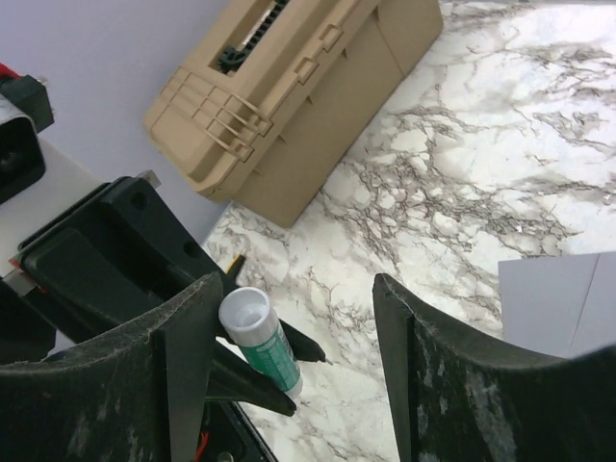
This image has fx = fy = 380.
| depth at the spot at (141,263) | 18 centimeters |
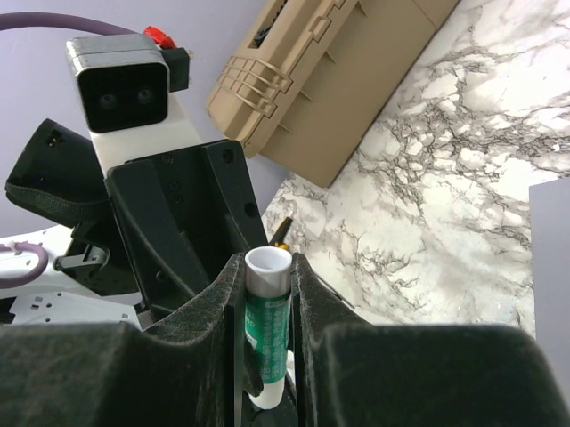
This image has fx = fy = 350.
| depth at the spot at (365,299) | 44 centimeters |
